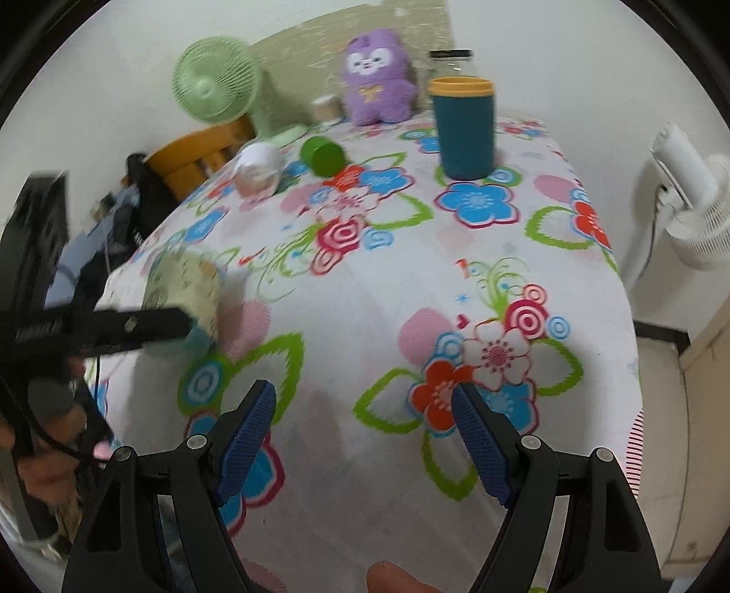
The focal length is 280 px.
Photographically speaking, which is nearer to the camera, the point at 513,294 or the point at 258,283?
the point at 513,294

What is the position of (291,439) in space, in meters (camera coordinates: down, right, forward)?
(0.071, -0.040, 0.140)

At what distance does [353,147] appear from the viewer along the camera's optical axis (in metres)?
0.394

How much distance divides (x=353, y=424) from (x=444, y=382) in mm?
52

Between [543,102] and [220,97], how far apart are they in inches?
25.51

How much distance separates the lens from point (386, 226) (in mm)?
234

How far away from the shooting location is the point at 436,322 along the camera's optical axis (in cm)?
16.4

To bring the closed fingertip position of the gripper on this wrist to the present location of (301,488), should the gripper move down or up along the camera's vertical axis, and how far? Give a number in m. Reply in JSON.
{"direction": "down", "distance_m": 0.055}

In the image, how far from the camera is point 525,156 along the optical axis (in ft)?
0.909

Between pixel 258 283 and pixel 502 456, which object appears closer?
pixel 502 456

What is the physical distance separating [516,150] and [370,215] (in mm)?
238

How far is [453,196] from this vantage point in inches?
9.57

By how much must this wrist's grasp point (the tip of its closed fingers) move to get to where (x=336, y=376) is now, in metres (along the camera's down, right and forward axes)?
(0.001, -0.017, 0.030)

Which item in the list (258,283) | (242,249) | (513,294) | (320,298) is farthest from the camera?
(242,249)

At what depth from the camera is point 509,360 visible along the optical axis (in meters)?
0.138

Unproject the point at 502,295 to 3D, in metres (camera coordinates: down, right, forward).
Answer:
(-0.010, 0.089, 0.164)

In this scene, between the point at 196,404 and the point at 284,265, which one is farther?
the point at 284,265

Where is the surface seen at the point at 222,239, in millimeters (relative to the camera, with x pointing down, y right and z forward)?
(-88, -172, 306)

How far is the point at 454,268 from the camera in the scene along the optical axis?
7.36 inches

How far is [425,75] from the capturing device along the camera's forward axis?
0.418m

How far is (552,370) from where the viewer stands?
126 millimetres

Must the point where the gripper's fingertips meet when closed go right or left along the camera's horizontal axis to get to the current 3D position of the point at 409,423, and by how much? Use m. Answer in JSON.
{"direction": "right", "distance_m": 0.022}

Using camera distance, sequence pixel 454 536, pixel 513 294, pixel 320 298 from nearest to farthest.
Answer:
pixel 454 536, pixel 513 294, pixel 320 298

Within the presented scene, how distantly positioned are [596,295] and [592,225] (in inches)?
3.58

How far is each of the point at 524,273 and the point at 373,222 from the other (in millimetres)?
135

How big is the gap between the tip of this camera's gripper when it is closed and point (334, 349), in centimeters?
4.7

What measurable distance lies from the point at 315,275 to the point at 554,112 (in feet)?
1.948
